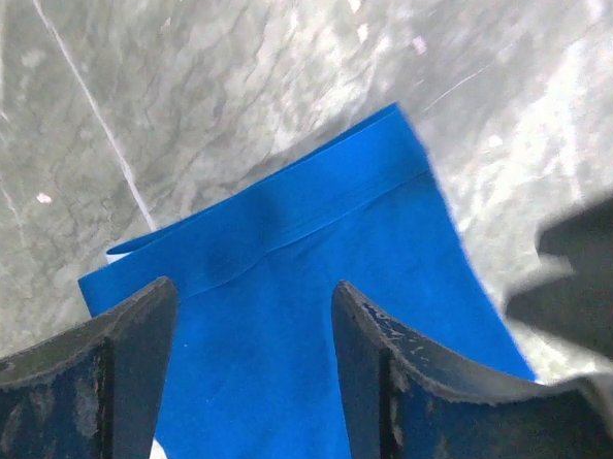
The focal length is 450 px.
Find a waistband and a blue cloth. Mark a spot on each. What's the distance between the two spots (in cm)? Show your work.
Waistband: pixel (202, 251), depth ≈ 19.6 cm
Blue cloth: pixel (343, 218), depth ≈ 21.2 cm
Gap in the image plane ≈ 6.6 cm
Depth gap = 21.2 − 19.6 = 1.6 cm
Total distance = √(gap in the image plane² + depth gap²) = √(6.6² + 1.6²) = 6.8 cm
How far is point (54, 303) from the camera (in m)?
0.182
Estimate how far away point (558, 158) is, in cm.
25.3
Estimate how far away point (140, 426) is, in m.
0.109
